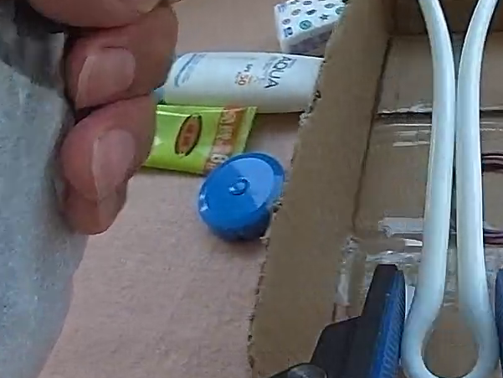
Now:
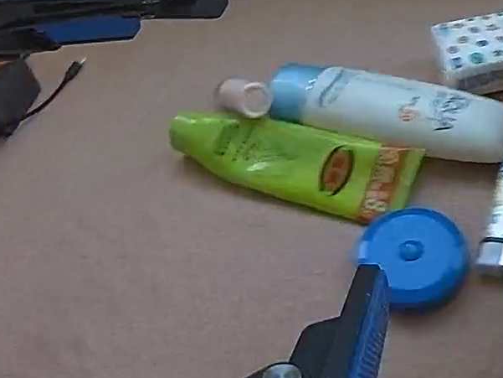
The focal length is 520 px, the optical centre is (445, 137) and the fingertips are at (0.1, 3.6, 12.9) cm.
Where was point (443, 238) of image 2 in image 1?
[267, 173]
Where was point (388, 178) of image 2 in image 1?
[229, 134]
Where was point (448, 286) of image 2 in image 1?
[267, 210]
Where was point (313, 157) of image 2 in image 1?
[170, 128]
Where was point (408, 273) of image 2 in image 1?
[235, 205]
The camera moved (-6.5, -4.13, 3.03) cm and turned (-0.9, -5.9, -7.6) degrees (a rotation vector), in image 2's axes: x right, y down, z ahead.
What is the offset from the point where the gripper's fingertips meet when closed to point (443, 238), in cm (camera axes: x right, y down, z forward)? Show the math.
In image 1: (267, 173)
Lens distortion: too large to triangulate
Depth: about 22.8 cm
Right of the camera = (x - centre x) * depth / focal length = (443 - 445) * 22.8 / 520 = -0.1 cm
Down from the camera = (y - centre y) * depth / focal length = (238 - 137) * 22.8 / 520 = 4.4 cm
Offset = (right, down, depth) - fingertips = (-0.1, 4.4, 22.8) - (0.1, 3.6, 12.9) = (-0.2, 0.8, 9.9) cm
Between the fingers? no
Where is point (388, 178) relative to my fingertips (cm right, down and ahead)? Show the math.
In image 1: (229, 134)
Lens distortion: too large to triangulate
Depth: about 26.2 cm
Right of the camera = (x - centre x) * depth / focal length = (388 - 445) * 26.2 / 520 = -2.9 cm
Down from the camera = (y - centre y) * depth / focal length = (178 - 137) * 26.2 / 520 = 2.1 cm
Offset = (right, down, depth) - fingertips = (-2.9, 2.1, 26.2) - (0.1, 3.6, 12.9) = (-3.0, -1.5, 13.3) cm
Between the fingers? no
